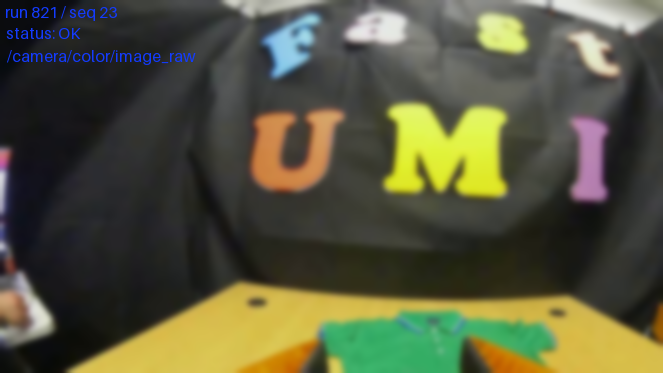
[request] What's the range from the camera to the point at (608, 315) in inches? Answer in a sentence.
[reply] The estimated depth of the point at (608, 315) from the camera is 13.4 inches.
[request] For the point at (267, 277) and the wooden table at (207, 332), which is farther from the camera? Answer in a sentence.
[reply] Ranking the point at (267, 277) and the wooden table at (207, 332) by depth, the farther comes out as the point at (267, 277).
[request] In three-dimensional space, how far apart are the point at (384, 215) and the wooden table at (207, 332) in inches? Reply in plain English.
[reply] Straight-line distance, the point at (384, 215) to the wooden table at (207, 332): 22.7 inches.
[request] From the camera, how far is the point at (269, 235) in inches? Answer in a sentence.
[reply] As far as I can tell, the point at (269, 235) is 31.1 inches from the camera.
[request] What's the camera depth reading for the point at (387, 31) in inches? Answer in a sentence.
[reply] The scene depth at the point at (387, 31) is 32.6 inches.
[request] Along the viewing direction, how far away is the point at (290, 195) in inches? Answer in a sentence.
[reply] The depth of the point at (290, 195) is 31.3 inches.
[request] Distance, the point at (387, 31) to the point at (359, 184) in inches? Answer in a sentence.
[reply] The point at (359, 184) lies at a distance from the point at (387, 31) of about 27.5 inches.
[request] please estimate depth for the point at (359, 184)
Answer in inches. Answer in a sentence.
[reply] In this image, the depth of the point at (359, 184) is roughly 29.5 inches.
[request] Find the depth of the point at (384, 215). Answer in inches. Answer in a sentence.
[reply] The range from the camera to the point at (384, 215) is 27.9 inches.
